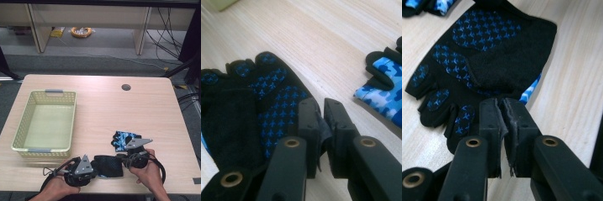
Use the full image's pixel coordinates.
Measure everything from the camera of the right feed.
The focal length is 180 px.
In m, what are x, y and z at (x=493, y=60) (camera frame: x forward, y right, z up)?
(0.127, -0.006, 0.028)

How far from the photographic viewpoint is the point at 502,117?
88 millimetres

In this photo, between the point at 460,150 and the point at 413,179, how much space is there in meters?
0.017

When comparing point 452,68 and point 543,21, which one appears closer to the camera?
point 452,68

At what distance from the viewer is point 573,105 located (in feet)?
0.445

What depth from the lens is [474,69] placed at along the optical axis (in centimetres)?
12.3

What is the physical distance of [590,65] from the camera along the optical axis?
6.07 inches

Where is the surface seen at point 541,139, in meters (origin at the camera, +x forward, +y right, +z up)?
(0.071, 0.015, -0.015)

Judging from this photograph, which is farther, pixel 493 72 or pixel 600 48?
pixel 600 48

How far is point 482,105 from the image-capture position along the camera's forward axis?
0.093 m

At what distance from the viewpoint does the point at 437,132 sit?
0.118 m

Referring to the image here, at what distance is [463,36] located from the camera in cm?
13.9

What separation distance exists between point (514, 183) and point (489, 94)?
0.187 feet

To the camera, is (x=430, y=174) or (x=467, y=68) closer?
(x=430, y=174)

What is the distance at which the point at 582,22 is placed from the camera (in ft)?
0.582

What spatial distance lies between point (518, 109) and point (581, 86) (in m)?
0.078

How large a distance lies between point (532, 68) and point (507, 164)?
0.221ft

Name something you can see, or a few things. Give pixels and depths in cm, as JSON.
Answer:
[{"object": "black glove", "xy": [484, 63], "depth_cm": 12.5}]
